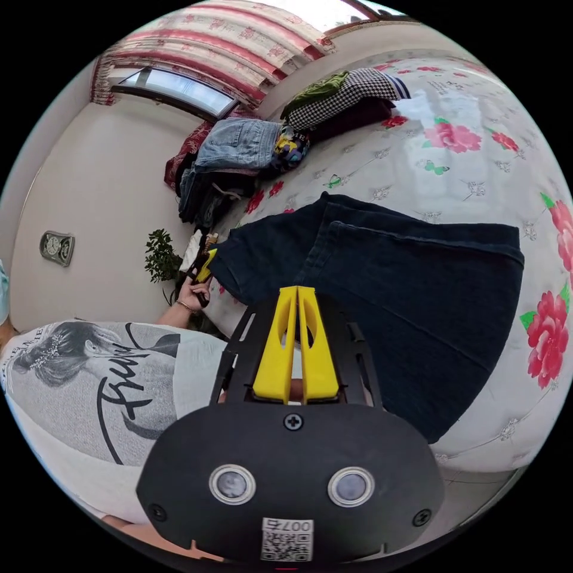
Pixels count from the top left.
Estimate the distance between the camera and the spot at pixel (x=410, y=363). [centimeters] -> 19.2
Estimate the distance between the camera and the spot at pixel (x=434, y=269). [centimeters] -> 19.8
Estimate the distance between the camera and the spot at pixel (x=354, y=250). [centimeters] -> 30.4
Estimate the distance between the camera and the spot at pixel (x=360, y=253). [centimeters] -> 29.5
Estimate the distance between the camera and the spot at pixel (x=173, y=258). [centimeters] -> 127.9
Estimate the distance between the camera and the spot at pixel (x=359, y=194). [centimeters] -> 34.1
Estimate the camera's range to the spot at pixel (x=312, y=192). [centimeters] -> 47.1
